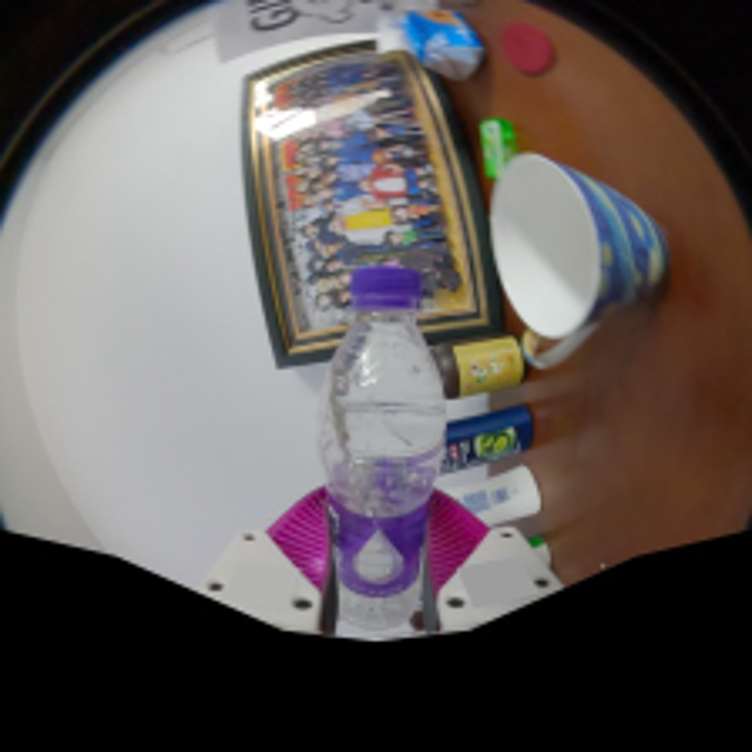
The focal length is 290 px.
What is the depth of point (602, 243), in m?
0.077
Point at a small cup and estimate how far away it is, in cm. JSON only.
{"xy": [569, 250], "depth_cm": 10.5}
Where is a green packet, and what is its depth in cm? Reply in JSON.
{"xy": [498, 139], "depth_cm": 21.4}
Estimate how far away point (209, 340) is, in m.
0.478
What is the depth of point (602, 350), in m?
0.198
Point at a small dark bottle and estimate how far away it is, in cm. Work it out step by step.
Pixel: (464, 370)
Edge pixels: (474, 342), (483, 392)
Size in pixels = sqrt((483 - 474)**2 + (392 - 342)**2) = 51 px
Actual size ~ 6.1 cm
Distance from the camera = focal length * actual size / size in pixels = 290 * 6.1 / 51 = 34.7 cm
